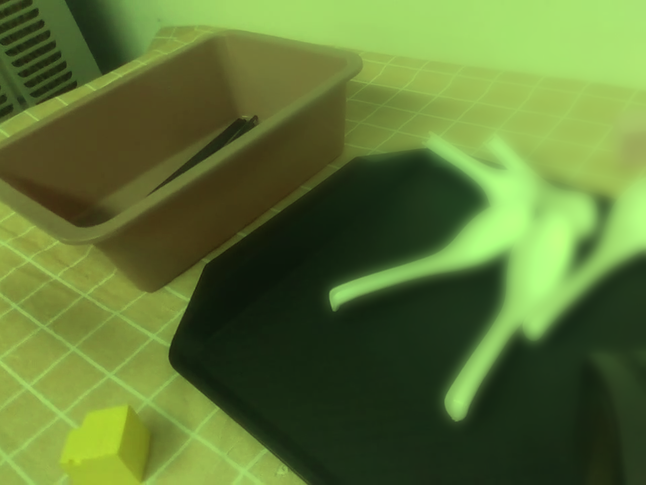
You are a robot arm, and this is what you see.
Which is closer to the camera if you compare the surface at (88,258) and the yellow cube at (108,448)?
the yellow cube at (108,448)
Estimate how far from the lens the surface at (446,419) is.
around 33.0 centimeters
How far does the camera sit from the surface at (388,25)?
around 67.8 centimeters
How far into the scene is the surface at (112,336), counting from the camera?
around 44.8 centimeters
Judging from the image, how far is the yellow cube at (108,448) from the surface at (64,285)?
around 20.9 centimeters
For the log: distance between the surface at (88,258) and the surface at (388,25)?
around 40.0 centimeters
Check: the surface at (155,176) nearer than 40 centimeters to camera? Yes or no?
no
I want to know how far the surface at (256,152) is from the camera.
around 46.8 centimeters
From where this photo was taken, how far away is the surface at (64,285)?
around 50.6 centimeters
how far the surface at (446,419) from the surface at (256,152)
around 24.6 centimeters
